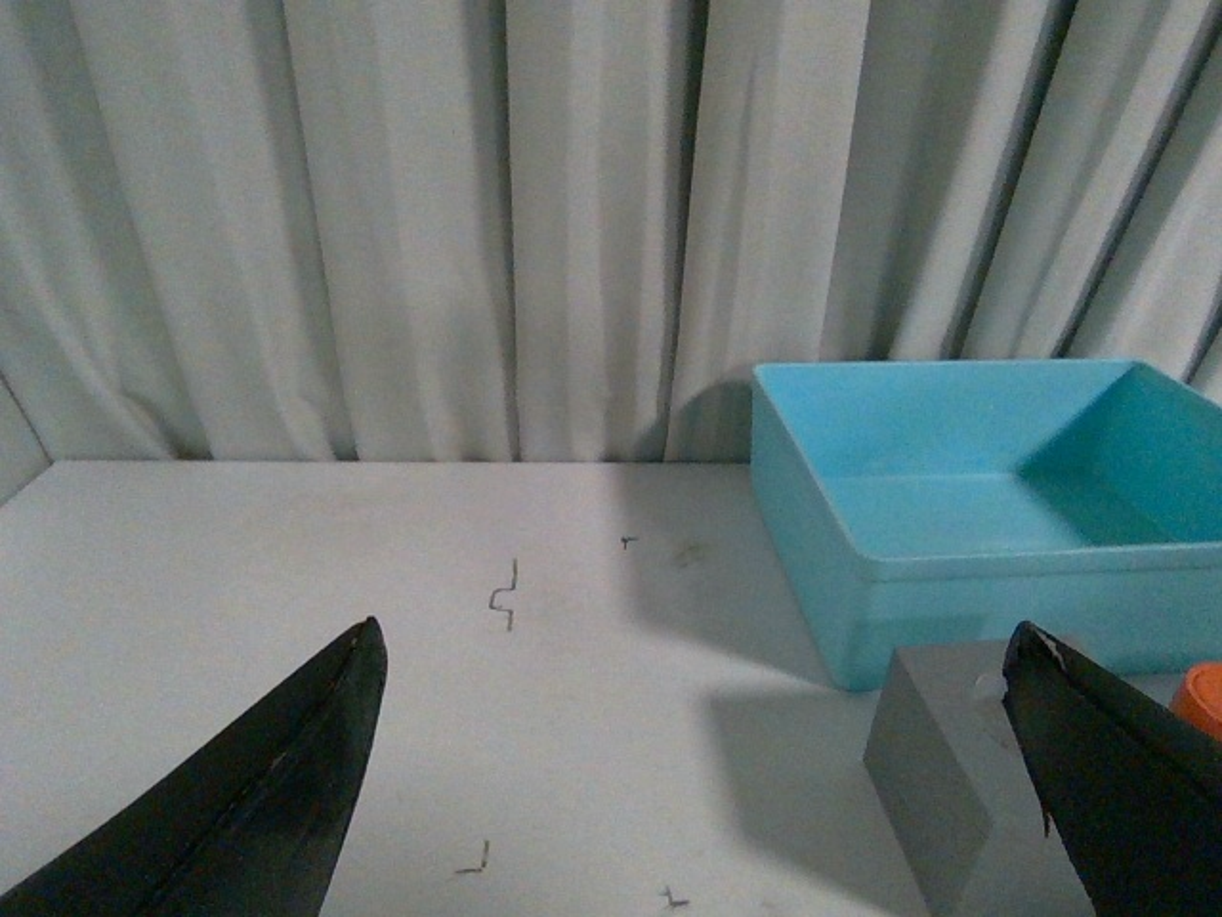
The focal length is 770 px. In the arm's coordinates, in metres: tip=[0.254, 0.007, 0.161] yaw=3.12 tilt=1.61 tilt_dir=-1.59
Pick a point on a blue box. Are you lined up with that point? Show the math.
Blue box: pixel (841, 533)
Spot straight below the gripper: below the image
Offset right in the image ~ 0.117 m
Offset up in the image ~ 0.258 m
Image right, in the arm's axes = (cos(yaw), sin(yaw)) = (cos(3.12), sin(3.12)) = (-1.000, 0.022)
Image up, in the arm's axes = (-sin(yaw), cos(yaw)) = (-0.022, -1.000)
Move = offset right * image right + offset up * image up = 0.117 * (-1.000, 0.022) + 0.258 * (-0.022, -1.000) = (-0.123, -0.255) m
Goal = tip + move = (0.254, 0.007) + (-0.123, -0.255) = (0.131, -0.248) m
Length of the move = sqrt((-0.123)**2 + (-0.255)**2) = 0.283 m
Lined up (within 0.02 m)? 0.283 >= 0.02, so no
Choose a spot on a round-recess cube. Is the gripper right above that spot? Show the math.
Round-recess cube: pixel (938, 767)
Spot straight below the gripper: below the image
Offset right in the image ~ 0.133 m
Offset up in the image ~ 0.139 m
Image right, in the arm's axes = (cos(yaw), sin(yaw)) = (cos(3.12), sin(3.12)) = (-1.000, 0.022)
Image up, in the arm's axes = (-sin(yaw), cos(yaw)) = (-0.022, -1.000)
Move = offset right * image right + offset up * image up = 0.133 * (-1.000, 0.022) + 0.139 * (-0.022, -1.000) = (-0.136, -0.136) m
Goal = tip + move = (0.254, 0.007) + (-0.136, -0.136) = (0.118, -0.129) m
Length of the move = sqrt((-0.136)**2 + (-0.136)**2) = 0.192 m
Lined up (within 0.02 m)? 0.192 >= 0.02, so no
